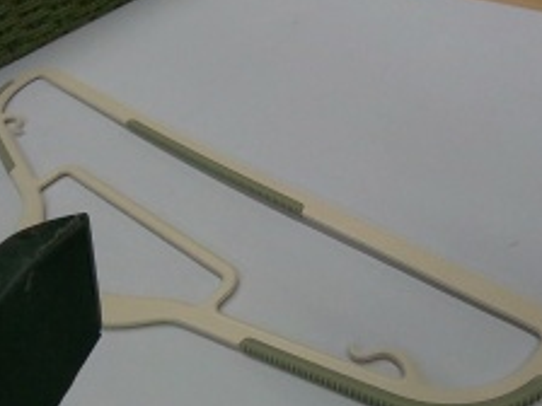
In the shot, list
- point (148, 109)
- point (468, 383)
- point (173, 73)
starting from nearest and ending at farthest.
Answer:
point (468, 383) < point (148, 109) < point (173, 73)

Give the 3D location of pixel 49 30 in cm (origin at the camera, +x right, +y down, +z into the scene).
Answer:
(-18.8, -14.7, 45.5)

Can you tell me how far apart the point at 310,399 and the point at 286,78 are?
0.757 ft

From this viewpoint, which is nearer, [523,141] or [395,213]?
[395,213]

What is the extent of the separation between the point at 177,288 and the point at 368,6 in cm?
29.4

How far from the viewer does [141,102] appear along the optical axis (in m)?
0.37

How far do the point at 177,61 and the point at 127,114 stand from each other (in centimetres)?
7.2

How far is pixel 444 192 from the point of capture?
267mm

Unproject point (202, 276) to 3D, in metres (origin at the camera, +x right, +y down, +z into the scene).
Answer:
(-0.033, 0.035, 0.254)

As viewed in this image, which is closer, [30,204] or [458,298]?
[458,298]

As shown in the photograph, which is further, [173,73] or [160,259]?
[173,73]

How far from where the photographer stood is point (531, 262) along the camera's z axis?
229 millimetres

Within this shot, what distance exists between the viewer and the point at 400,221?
0.26 meters

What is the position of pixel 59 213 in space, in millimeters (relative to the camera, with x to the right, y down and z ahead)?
(-119, 6, 302)

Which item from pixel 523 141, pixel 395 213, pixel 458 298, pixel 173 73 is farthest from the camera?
pixel 173 73

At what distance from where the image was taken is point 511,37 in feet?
1.18

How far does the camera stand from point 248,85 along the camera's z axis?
1.202 ft

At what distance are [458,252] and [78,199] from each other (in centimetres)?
21.1

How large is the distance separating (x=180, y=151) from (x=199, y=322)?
0.12 meters

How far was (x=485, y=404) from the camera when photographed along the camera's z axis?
0.19 metres

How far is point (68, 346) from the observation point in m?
0.08

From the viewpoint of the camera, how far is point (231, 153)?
1.037 ft

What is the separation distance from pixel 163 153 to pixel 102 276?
0.09m
